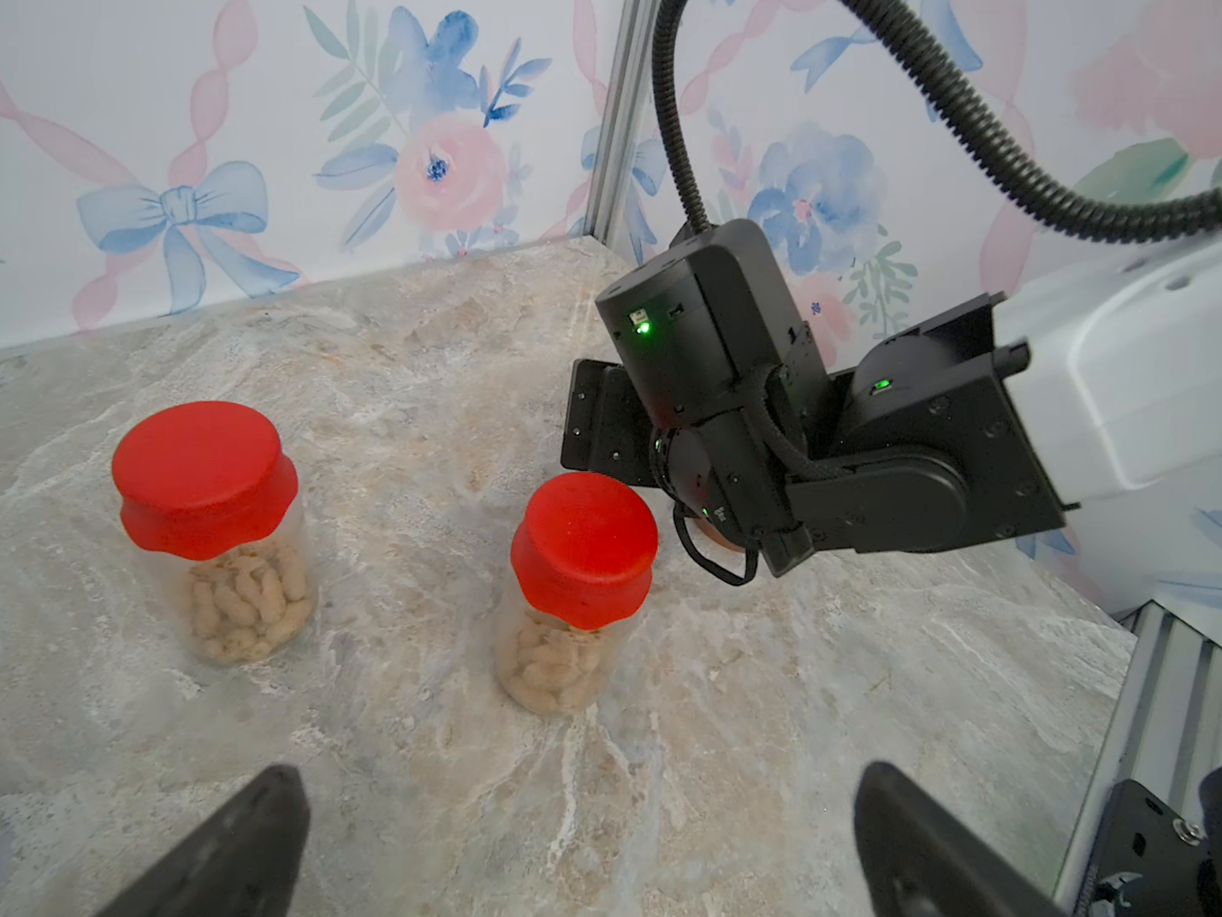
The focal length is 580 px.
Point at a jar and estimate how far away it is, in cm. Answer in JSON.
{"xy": [209, 487], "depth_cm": 24.2}
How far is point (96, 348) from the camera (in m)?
0.46
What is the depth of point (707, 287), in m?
0.21
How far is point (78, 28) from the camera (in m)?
0.40
